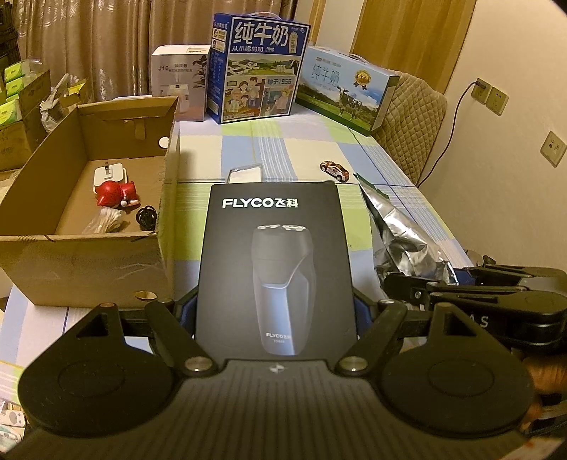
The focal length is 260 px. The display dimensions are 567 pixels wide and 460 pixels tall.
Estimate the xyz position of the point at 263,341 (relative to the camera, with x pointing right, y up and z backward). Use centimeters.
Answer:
(-0.6, -5.1, -10.6)

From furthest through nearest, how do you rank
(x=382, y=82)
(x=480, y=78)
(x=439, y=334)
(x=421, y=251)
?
(x=480, y=78)
(x=382, y=82)
(x=421, y=251)
(x=439, y=334)

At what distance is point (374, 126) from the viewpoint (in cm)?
71.4

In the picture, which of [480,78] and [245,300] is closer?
[245,300]

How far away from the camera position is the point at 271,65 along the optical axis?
0.57 metres

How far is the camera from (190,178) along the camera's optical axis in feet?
1.51

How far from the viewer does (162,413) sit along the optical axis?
0.133ft

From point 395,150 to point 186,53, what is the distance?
2.815ft

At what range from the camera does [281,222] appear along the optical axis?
13.7cm

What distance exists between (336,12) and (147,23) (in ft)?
3.44

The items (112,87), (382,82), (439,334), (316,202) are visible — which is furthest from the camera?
(112,87)

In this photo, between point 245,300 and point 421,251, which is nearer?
point 245,300

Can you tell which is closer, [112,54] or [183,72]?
[183,72]

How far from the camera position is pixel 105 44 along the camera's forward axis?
105.6 centimetres

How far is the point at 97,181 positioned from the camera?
367 millimetres

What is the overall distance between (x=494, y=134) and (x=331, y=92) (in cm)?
64.9

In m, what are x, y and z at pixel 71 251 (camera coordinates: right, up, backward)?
(-0.182, -0.024, -0.182)

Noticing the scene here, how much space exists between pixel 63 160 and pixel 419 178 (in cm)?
128.8

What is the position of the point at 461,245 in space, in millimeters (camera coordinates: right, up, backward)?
(767, -87, -905)

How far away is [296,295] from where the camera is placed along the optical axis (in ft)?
0.38

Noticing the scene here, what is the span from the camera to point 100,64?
1.14 metres

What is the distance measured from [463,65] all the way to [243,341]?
1.25 metres

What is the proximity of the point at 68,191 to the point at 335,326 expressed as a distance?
1.565 ft
